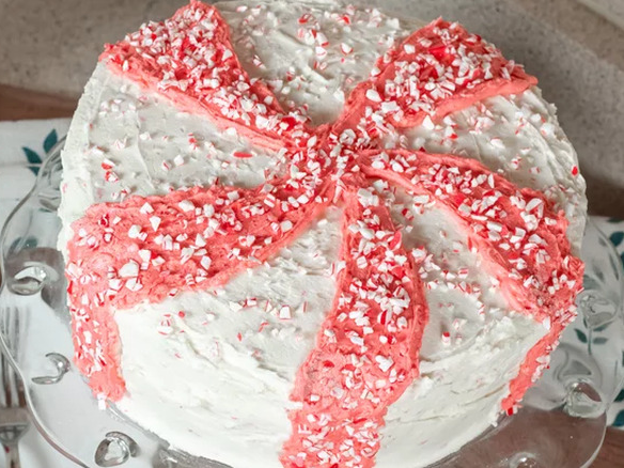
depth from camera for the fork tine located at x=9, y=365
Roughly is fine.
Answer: approximately 73 centimetres
